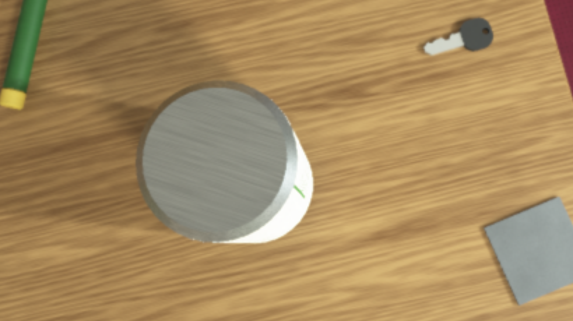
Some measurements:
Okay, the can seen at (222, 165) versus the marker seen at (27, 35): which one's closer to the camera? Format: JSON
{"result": "can"}

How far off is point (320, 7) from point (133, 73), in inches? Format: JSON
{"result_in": 4.6}

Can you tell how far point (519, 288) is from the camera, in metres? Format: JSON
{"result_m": 0.373}

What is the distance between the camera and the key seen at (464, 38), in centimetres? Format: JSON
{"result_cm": 39.1}

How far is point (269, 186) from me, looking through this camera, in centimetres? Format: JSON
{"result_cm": 27.1}

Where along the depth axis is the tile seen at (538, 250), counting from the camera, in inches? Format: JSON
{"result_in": 14.7}

